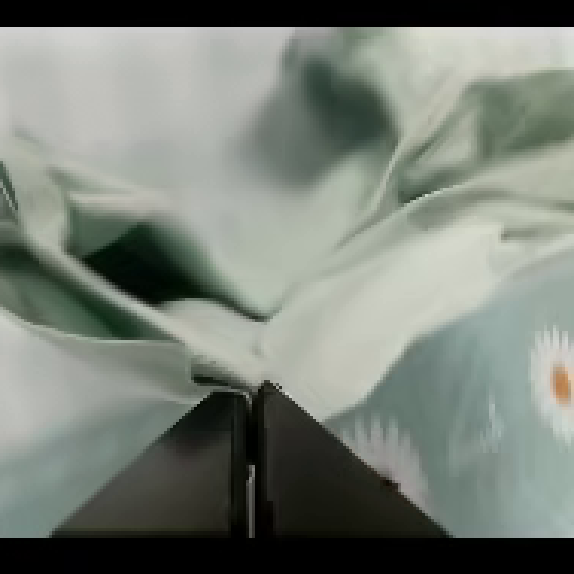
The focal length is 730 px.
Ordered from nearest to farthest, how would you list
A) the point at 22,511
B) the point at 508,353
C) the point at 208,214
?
the point at 22,511 → the point at 208,214 → the point at 508,353

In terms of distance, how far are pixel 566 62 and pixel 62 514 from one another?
32.50 inches

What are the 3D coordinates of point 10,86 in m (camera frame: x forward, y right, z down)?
(0.472, -0.181, -0.131)

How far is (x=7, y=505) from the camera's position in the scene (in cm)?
42.0

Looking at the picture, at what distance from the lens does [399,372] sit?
0.66 m

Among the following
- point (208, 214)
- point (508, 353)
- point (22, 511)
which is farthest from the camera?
point (508, 353)

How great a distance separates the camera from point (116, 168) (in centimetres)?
50.8

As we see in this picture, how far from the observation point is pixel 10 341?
442mm

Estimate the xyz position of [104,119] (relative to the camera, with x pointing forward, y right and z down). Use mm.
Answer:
(509, -128, -118)

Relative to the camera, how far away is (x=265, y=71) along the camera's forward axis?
0.61 meters

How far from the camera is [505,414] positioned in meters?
0.75

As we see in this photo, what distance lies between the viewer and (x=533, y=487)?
0.74m

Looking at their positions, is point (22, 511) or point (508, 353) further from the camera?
point (508, 353)

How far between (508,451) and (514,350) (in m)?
0.11

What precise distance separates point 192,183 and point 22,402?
0.666 feet

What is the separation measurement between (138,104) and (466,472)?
440mm

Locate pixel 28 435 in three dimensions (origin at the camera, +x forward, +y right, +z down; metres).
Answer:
(0.439, -0.158, 0.091)

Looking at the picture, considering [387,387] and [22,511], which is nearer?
[22,511]

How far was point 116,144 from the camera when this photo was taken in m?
0.51

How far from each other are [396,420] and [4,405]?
0.34m

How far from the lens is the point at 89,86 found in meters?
0.51

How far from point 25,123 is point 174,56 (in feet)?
0.42

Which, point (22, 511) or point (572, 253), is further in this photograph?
point (572, 253)
